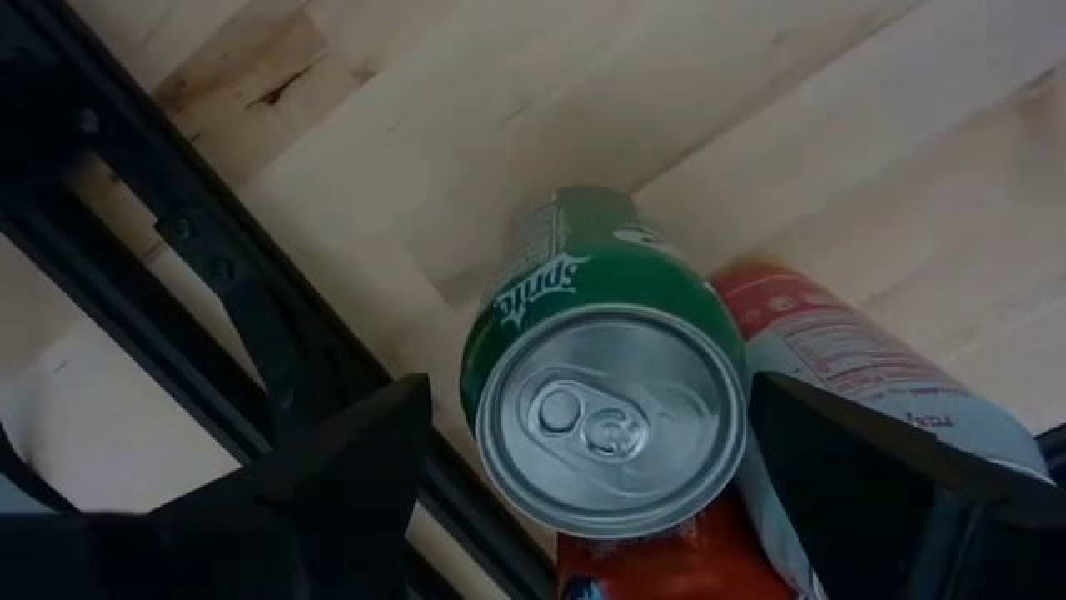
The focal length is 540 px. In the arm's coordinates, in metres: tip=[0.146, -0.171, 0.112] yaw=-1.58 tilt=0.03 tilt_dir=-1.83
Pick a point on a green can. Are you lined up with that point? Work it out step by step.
Green can: pixel (608, 375)
Where the gripper would land: (587, 399)
Gap right in the image ≈ 0.004 m
Gap up in the image ≈ 0.005 m
Image right, in the arm's axes = (cos(yaw), sin(yaw)) = (cos(-1.58), sin(-1.58)) = (-0.009, -1.000)
Image up, in the arm's axes = (-sin(yaw), cos(yaw)) = (1.000, -0.009)
Move = gap right · image right + gap up · image up = 0.004 · (-0.009, -1.000) + 0.005 · (1.000, -0.009) = (0.005, -0.004) m
New position = tip + move = (0.146, -0.171) + (0.005, -0.004) = (0.151, -0.175) m
Length of the move = √(0.005² + (-0.004)²) = 0.006 m
Lined up (within 0.02 m)? 0.006 < 0.02, so yes
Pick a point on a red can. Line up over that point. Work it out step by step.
Red can: pixel (668, 559)
Where the gripper would land: (587, 399)
Gap right in the image ≈ 0.023 m
Gap up in the image ≈ -0.054 m
Image right, in the arm's axes = (cos(yaw), sin(yaw)) = (cos(-1.58), sin(-1.58)) = (-0.009, -1.000)
Image up, in the arm's axes = (-sin(yaw), cos(yaw)) = (1.000, -0.009)
Move = gap right · image right + gap up · image up = 0.023 · (-0.009, -1.000) + (-0.054) · (1.000, -0.009) = (-0.054, -0.023) m
New position = tip + move = (0.146, -0.171) + (-0.054, -0.023) = (0.092, -0.194) m
Length of the move = √((-0.054)² + (-0.023)²) = 0.059 m
Lined up to begin with (within 0.02 m)? 0.059 ≥ 0.02, so no
